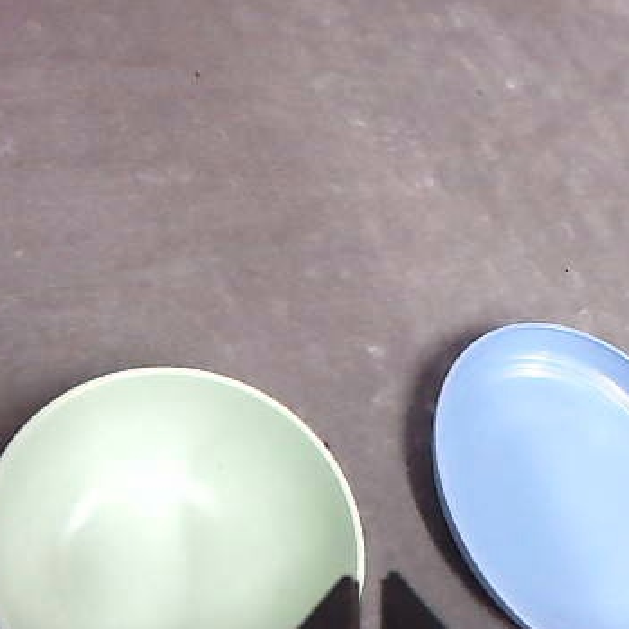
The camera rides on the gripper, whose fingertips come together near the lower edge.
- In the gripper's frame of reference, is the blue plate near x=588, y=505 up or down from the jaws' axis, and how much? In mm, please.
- Move the gripper 142 millimetres down.
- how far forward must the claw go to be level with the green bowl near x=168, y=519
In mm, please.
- 199 millimetres along the approach axis.
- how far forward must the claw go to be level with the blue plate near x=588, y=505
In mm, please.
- 301 millimetres along the approach axis.
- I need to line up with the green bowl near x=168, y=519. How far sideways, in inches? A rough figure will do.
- Maybe 3 inches to the left.
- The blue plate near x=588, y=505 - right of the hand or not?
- yep
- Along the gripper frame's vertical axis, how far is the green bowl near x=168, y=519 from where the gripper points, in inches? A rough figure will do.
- It's 4 inches down in the gripper's frame.
